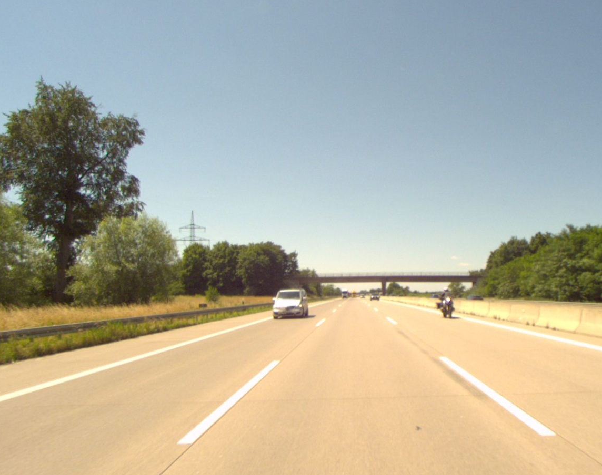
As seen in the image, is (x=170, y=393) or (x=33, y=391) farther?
(x=33, y=391)

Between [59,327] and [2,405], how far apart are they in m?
10.2

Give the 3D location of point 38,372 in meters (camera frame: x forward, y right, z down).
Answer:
(11.52, -6.00, 3.22)

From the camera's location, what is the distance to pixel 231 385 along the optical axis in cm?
864

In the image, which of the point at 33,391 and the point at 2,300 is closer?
the point at 33,391

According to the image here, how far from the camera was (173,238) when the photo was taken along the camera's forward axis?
4343 centimetres

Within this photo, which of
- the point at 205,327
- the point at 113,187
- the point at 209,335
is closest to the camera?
the point at 209,335

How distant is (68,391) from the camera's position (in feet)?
29.1

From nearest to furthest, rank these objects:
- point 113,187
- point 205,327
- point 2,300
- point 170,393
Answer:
point 170,393 → point 205,327 → point 2,300 → point 113,187

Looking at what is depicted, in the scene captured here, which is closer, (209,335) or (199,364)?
(199,364)

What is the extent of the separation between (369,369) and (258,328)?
541 inches

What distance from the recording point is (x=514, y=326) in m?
18.6

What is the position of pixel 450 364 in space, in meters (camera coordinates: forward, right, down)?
(9.93, 3.30, 2.80)

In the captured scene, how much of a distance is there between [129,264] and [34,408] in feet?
105

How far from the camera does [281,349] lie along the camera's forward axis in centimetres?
1405

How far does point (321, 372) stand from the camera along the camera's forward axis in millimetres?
9605

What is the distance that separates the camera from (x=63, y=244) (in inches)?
1946

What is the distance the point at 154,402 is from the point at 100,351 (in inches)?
345

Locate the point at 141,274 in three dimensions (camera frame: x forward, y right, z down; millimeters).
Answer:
(38835, -12136, 3193)

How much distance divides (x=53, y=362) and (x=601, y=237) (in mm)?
62664

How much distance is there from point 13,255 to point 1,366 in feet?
73.7

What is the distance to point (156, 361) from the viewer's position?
41.4 feet

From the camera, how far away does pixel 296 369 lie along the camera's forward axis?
10.2m
